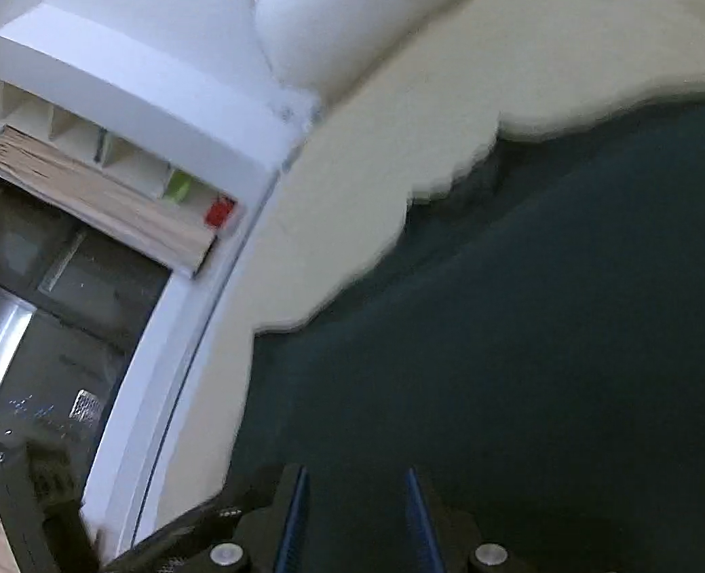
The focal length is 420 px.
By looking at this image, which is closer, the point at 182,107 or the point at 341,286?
the point at 341,286

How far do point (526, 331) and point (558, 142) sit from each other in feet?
0.435

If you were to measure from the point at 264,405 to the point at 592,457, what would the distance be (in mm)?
301

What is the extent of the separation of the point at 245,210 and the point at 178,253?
58.8 cm

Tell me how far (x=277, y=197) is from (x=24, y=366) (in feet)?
6.389

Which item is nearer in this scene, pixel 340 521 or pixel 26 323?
pixel 340 521

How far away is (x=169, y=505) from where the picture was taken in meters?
0.484

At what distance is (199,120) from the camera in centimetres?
178.7

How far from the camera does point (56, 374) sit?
186.0 centimetres

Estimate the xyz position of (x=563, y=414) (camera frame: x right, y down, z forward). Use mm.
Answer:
(81, 46, 138)

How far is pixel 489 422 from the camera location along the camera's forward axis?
0.165m

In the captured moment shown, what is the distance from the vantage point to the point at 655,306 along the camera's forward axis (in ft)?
0.418

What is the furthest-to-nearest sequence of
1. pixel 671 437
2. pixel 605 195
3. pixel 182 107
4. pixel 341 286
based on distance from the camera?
pixel 182 107 > pixel 341 286 > pixel 605 195 > pixel 671 437

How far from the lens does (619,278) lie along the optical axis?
0.485 ft

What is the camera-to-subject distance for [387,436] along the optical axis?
21.3 cm

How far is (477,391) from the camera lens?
0.181 m

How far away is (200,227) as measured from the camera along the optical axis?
235.4 cm

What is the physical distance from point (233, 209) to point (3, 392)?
5.490ft

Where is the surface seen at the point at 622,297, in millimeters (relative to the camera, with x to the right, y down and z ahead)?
(108, -1, 142)

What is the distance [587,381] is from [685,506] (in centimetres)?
6.3

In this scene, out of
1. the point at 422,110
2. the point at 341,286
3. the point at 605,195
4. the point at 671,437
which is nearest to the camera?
the point at 671,437

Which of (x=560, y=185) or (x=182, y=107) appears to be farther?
(x=182, y=107)

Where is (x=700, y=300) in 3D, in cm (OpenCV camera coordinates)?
(12.5, -0.2, 11.1)
